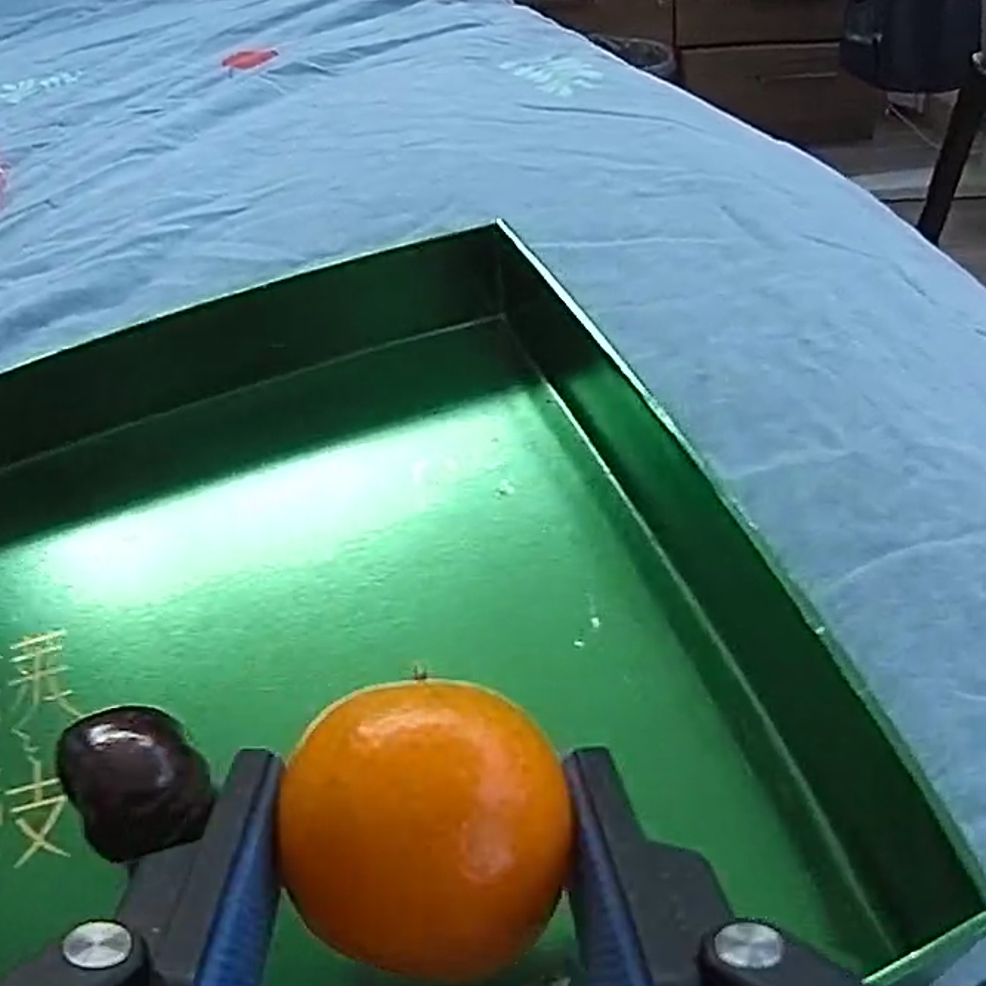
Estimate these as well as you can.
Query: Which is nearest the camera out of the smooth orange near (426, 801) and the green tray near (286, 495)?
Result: smooth orange
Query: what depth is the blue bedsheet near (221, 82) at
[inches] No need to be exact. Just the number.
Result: 21
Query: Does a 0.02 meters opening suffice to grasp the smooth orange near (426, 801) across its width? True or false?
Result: false
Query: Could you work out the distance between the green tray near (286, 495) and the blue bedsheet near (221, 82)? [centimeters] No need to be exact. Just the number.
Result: 43
